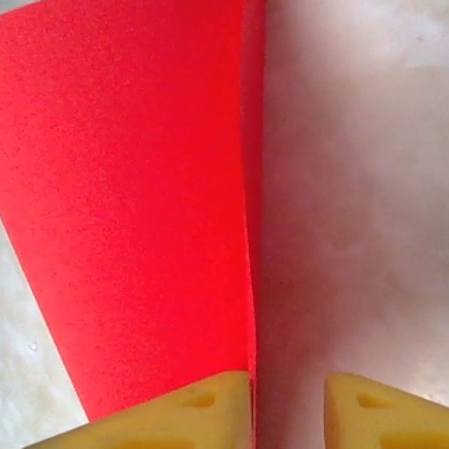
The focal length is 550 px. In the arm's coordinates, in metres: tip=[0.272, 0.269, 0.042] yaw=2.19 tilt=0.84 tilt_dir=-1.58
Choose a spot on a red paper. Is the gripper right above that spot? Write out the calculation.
Red paper: at (107, 98)
Where the gripper would land: (388, 356)
Gap right in the picture ≈ -0.062 m
Gap up in the picture ≈ 0.059 m
Picture right, in the arm's axes = (cos(yaw), sin(yaw)) = (cos(2.19), sin(2.19)) = (-0.580, 0.814)
Picture up, in the arm's axes = (-sin(yaw), cos(yaw)) = (-0.814, -0.580)
Move = gap right · picture right + gap up · picture up = -0.062 · (-0.580, 0.814) + 0.059 · (-0.814, -0.580) = (-0.012, -0.085) m
Goal = tip + move = (0.272, 0.269) + (-0.012, -0.085) = (0.260, 0.184) m
Distance to move = √((-0.012)² + (-0.085)²) = 0.086 m
Lined up (within 0.02 m)? 0.086 ≥ 0.02, so no
